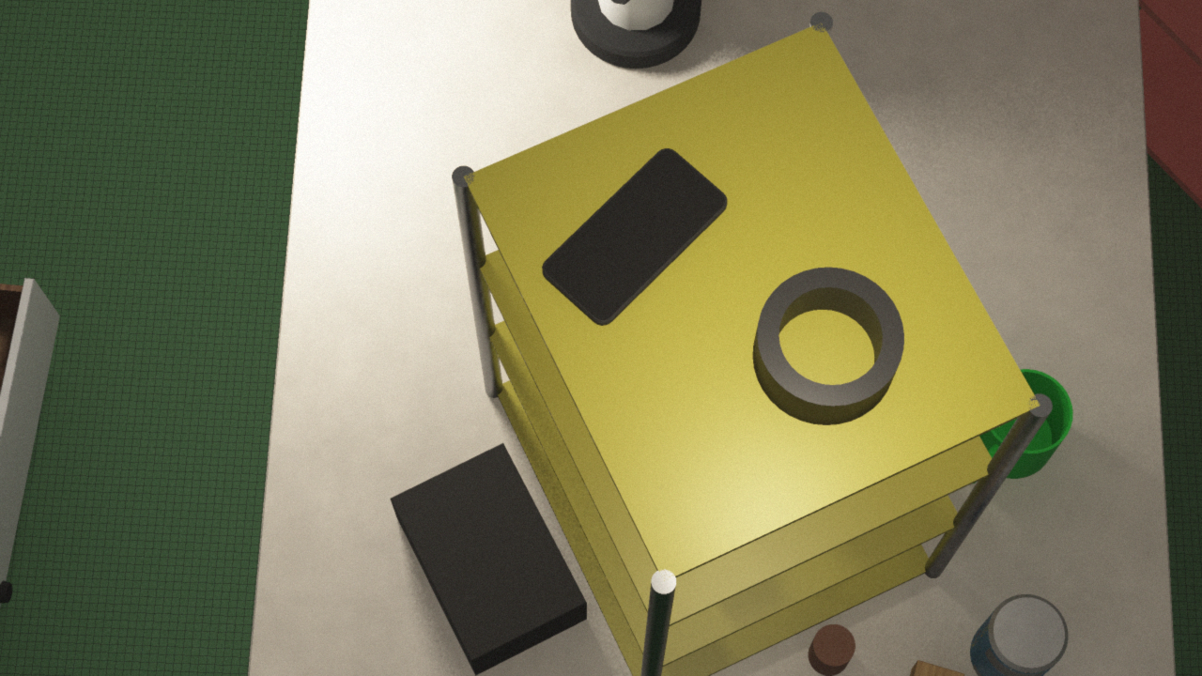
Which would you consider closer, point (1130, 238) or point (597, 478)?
point (597, 478)

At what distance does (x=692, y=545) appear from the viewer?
1553mm

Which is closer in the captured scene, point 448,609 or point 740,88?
point 740,88

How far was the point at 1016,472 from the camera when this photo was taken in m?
2.104

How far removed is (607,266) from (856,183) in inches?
8.17

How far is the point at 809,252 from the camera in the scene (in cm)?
163.0

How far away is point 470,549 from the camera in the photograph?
2022mm

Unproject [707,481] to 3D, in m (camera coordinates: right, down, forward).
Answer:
(0.079, 0.106, 1.569)

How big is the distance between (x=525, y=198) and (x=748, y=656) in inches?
24.60

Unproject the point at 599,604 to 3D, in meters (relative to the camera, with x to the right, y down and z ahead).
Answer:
(-0.001, 0.260, 2.075)

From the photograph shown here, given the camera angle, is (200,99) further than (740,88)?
Yes

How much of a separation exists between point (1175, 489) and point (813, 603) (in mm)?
977

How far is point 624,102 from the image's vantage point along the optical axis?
2.262m

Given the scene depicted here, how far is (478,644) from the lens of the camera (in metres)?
1.991

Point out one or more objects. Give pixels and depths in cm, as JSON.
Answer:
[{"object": "can", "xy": [1020, 638], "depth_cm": 196.0}]

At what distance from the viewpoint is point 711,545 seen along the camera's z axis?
61.13 inches

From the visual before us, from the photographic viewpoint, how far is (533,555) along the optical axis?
6.627 feet

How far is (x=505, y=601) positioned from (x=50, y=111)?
138.5 cm
